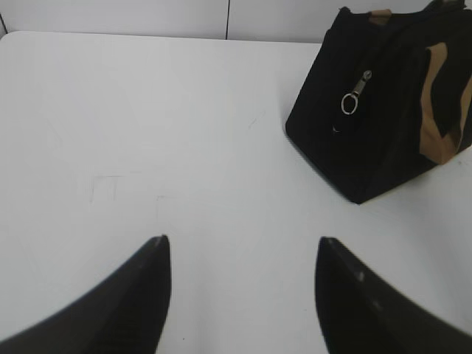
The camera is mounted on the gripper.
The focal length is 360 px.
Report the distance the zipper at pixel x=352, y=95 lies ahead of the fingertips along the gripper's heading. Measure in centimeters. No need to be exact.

27

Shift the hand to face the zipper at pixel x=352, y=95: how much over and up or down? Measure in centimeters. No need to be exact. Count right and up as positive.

[11, 1]

